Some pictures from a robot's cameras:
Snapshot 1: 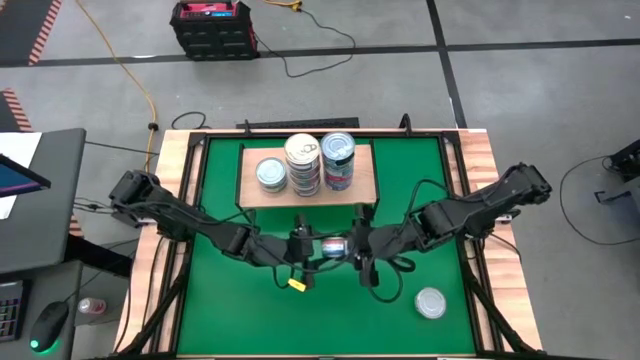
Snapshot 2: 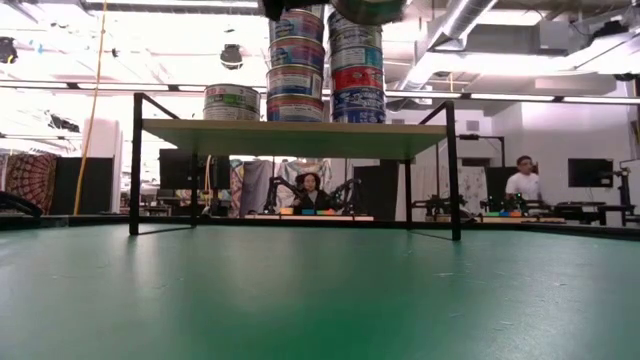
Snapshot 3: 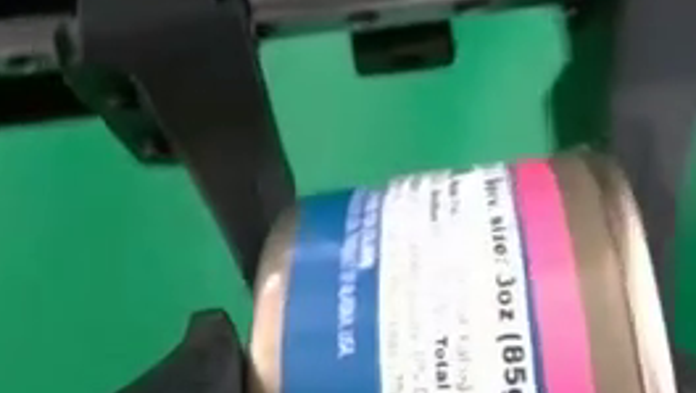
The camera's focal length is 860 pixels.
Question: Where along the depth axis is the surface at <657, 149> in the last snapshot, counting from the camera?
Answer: ~0.136 m

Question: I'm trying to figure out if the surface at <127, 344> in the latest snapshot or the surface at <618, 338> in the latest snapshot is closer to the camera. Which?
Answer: the surface at <618, 338> in the latest snapshot

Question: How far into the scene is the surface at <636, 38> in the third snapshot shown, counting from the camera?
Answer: ~0.139 m

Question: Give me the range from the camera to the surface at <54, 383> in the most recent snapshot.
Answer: ~0.364 m

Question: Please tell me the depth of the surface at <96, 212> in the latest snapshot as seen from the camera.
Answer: ~0.410 m

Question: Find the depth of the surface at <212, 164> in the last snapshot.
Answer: ~0.139 m

